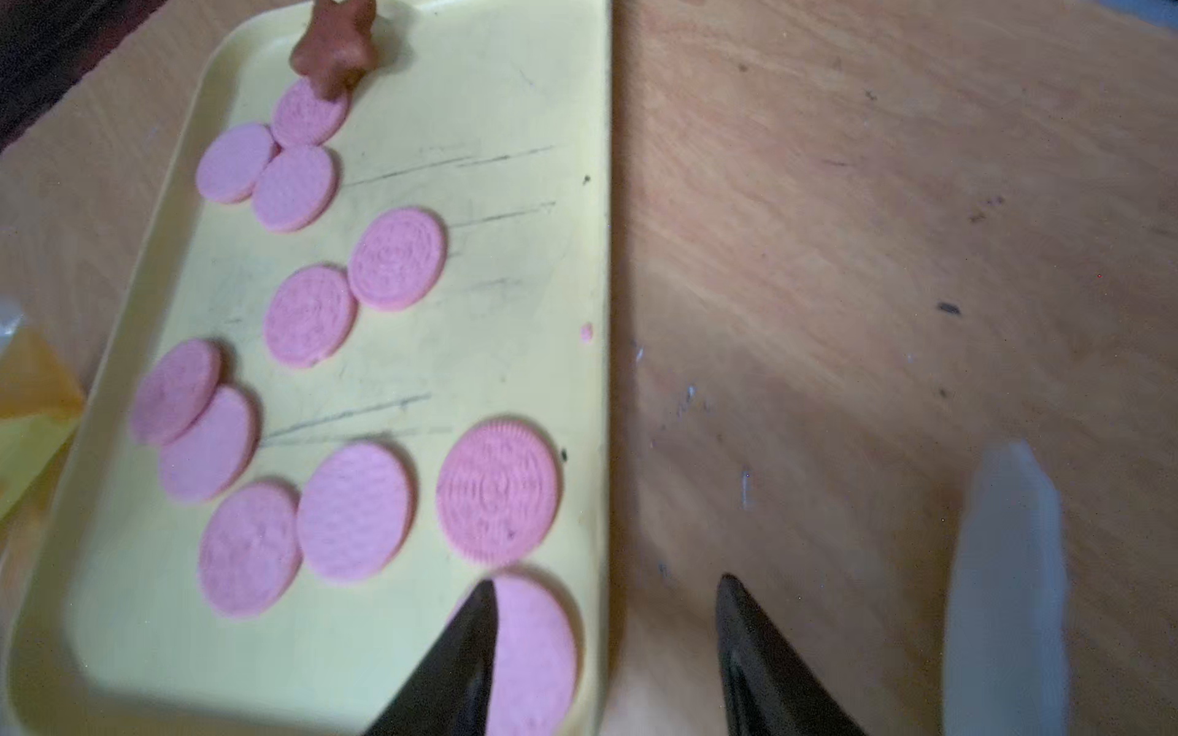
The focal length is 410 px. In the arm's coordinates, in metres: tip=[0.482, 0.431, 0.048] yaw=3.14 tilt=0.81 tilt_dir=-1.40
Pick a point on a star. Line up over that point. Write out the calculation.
Star: pixel (333, 54)
Spot straight below the gripper: (614, 582)
Gap right in the picture ≈ -0.131 m
Gap up in the picture ≈ 0.210 m
Picture right, in the arm's axes = (cos(yaw), sin(yaw)) = (cos(3.14), sin(3.14)) = (-1.000, 0.002)
Picture up, in the arm's axes = (-sin(yaw), cos(yaw)) = (-0.002, -1.000)
Move = gap right · picture right + gap up · picture up = -0.131 · (-1.000, 0.002) + 0.210 · (-0.002, -1.000) = (0.131, -0.210) m
New position = tip + move = (0.482, 0.431) + (0.131, -0.210) = (0.613, 0.221) m
Length of the move = √(0.131² + (-0.210)²) = 0.248 m
Lined up already (within 0.02 m)? 0.248 ≥ 0.02, so no
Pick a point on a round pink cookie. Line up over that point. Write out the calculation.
Round pink cookie: pixel (173, 394)
Spot straight below the gripper: (614, 582)
Gap right in the picture ≈ -0.186 m
Gap up in the picture ≈ 0.061 m
Picture right, in the arm's axes = (cos(yaw), sin(yaw)) = (cos(3.14), sin(3.14)) = (-1.000, 0.002)
Picture up, in the arm's axes = (-sin(yaw), cos(yaw)) = (-0.002, -1.000)
Move = gap right · picture right + gap up · picture up = -0.186 · (-1.000, 0.002) + 0.061 · (-0.002, -1.000) = (0.186, -0.061) m
New position = tip + move = (0.482, 0.431) + (0.186, -0.061) = (0.668, 0.370) m
Length of the move = √(0.186² + (-0.061)²) = 0.196 m
Lined up already (within 0.02 m)? 0.196 ≥ 0.02, so no
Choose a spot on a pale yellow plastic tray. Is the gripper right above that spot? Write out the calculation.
Pale yellow plastic tray: pixel (476, 129)
Spot straight below the gripper: (614, 582)
Gap right in the picture ≈ -0.060 m
Gap up in the picture ≈ 0.169 m
Picture right, in the arm's axes = (cos(yaw), sin(yaw)) = (cos(3.14), sin(3.14)) = (-1.000, 0.002)
Picture up, in the arm's axes = (-sin(yaw), cos(yaw)) = (-0.002, -1.000)
Move = gap right · picture right + gap up · picture up = -0.060 · (-1.000, 0.002) + 0.169 · (-0.002, -1.000) = (0.060, -0.169) m
New position = tip + move = (0.482, 0.431) + (0.060, -0.169) = (0.542, 0.262) m
Length of the move = √(0.060² + (-0.169)²) = 0.179 m
Lined up (within 0.02 m)? 0.179 ≥ 0.02, so no
